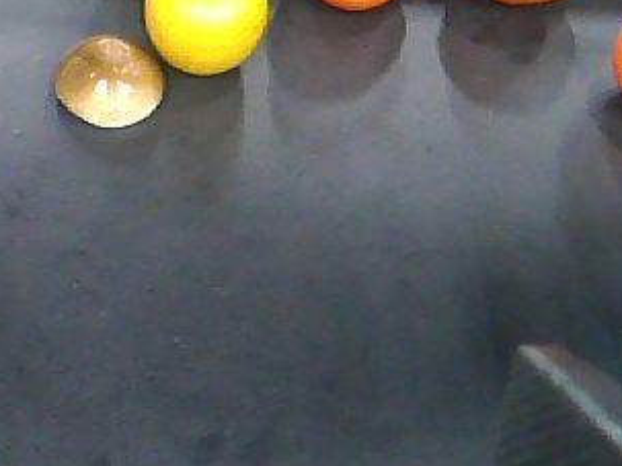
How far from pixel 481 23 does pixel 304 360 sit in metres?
0.320

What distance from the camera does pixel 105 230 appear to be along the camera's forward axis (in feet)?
1.906

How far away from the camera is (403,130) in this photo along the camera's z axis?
2.180ft

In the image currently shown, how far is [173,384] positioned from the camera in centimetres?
52.7

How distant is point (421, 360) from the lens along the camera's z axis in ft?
1.833

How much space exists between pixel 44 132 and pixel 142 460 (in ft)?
0.749

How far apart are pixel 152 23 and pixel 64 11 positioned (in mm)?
89

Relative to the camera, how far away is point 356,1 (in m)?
0.708

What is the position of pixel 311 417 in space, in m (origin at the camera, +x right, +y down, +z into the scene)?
(-0.001, 0.094, 0.528)

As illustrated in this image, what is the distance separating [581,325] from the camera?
589 mm

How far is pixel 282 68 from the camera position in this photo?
686 mm

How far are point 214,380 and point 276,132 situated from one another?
0.608 ft

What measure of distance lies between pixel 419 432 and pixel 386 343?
2.04 inches

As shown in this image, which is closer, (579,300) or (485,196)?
(579,300)

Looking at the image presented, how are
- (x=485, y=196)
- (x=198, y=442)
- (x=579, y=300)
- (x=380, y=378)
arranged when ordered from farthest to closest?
(x=485, y=196) → (x=579, y=300) → (x=380, y=378) → (x=198, y=442)

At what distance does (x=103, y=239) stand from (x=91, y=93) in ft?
0.344

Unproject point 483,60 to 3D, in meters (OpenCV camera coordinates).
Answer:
(0.119, -0.120, 0.718)

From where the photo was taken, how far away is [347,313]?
57.1 cm

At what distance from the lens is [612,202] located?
650mm

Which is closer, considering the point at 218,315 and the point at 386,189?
the point at 218,315

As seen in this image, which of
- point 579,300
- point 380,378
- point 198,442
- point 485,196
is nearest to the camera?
point 198,442

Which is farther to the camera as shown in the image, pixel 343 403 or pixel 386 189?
pixel 386 189

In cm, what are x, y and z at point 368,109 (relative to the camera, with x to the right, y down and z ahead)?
(3.8, -8.1, 67.3)
